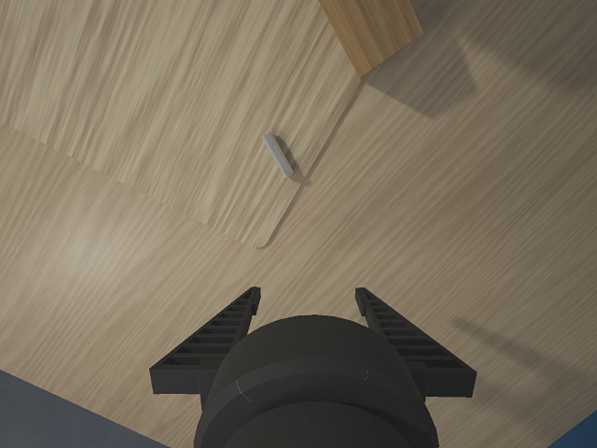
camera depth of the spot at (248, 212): 21 cm
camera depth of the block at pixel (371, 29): 16 cm
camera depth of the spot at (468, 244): 24 cm
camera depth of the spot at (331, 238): 23 cm
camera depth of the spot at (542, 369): 28 cm
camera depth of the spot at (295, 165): 21 cm
